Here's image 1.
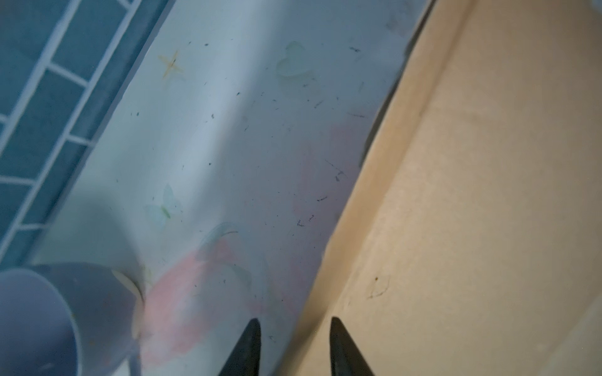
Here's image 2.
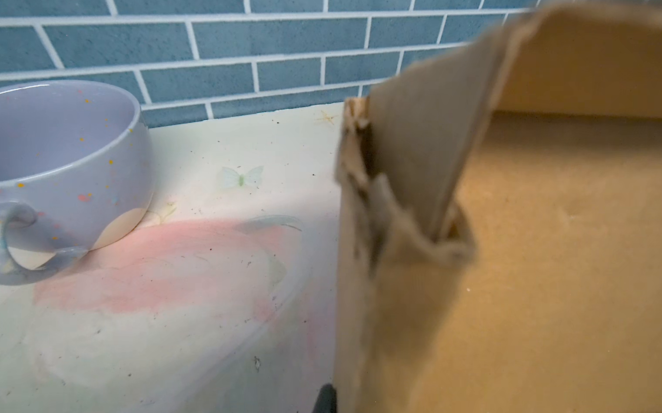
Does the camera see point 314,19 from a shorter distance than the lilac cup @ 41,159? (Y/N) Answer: N.
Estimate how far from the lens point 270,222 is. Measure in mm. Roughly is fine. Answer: 252 mm.
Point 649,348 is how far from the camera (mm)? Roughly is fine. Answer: 102 mm.
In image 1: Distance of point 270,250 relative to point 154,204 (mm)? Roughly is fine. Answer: 140 mm.
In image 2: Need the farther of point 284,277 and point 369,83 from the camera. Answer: Point 369,83.
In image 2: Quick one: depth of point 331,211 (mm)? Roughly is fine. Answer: 266 mm.
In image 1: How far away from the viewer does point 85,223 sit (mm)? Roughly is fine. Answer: 250 mm.
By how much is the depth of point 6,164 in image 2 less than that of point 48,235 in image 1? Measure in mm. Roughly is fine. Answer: 38 mm.
